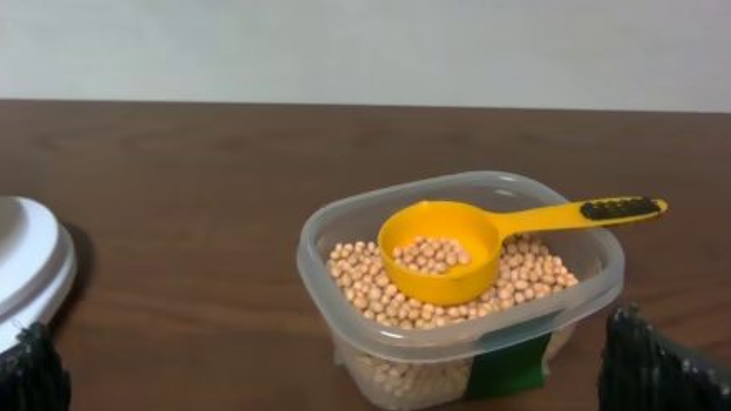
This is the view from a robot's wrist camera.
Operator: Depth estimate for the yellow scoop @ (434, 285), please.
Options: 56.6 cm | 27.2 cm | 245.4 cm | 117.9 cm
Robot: 27.2 cm
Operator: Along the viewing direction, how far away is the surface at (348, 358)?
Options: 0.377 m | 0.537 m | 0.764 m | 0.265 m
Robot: 0.265 m
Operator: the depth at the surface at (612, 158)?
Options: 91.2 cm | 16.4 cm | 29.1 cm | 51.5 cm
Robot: 51.5 cm
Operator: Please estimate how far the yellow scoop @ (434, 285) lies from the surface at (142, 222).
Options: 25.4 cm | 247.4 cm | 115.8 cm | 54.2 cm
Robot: 25.4 cm
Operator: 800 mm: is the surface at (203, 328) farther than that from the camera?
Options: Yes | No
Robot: No
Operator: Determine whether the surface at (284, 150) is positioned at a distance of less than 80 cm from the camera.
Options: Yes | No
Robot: Yes
